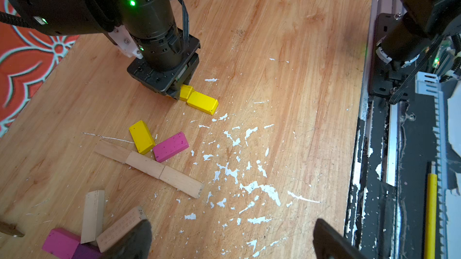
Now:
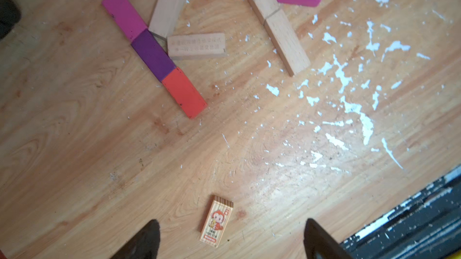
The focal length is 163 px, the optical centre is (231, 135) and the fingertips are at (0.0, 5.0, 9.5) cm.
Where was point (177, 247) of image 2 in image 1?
out of view
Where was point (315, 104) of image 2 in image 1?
[225, 204]
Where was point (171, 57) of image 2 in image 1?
[103, 251]
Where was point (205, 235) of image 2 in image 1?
out of view
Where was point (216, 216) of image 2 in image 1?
out of view
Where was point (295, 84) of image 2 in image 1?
[203, 200]
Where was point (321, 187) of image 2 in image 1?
out of view
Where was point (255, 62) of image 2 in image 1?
[168, 206]
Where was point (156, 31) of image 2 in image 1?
[86, 240]
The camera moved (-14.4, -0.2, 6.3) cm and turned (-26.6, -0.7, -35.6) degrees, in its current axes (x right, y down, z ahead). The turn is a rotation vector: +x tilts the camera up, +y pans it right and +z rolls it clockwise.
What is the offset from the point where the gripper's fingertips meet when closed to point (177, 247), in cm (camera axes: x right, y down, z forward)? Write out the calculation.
In image 1: out of view, so can't triangulate
Estimated depth ≈ 24.7 cm
Right of the camera ≈ -8.2 cm
Down from the camera ≈ 16.0 cm
From the fingertips = (right, down, depth) - fingertips = (-8.2, 16.0, 24.7) - (0.0, 5.0, 9.5) = (-8.2, 11.0, 15.2) cm
Is that point where the fingertips would close? no
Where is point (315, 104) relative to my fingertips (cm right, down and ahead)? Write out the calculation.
In image 1: (225, 204)
Lens distortion: small
Without the rotation = (225, 204) rotated by (26.6, 0.7, 35.6) degrees = (213, 115)
Disparity in x = 213 - 315 = -102 px
Pixels from centre = 213 - 231 = -18 px
Depth = (focal length × move right - pixels from centre × move ahead) / disparity = (163 × (-14.4) - (-18) × 6.3) / (-102) = (-2347.2 - (-113.4)) / (-102) = -2233.8 / (-102) = 21.9 cm
Right of the camera ≈ 11.1 cm
Down from the camera ≈ -3.8 cm
From the fingertips = (right, down, depth) - fingertips = (11.1, -3.8, 21.9) - (0.0, 5.0, 9.5) = (11.1, -8.8, 12.4) cm
Is that point where the fingertips would close? no
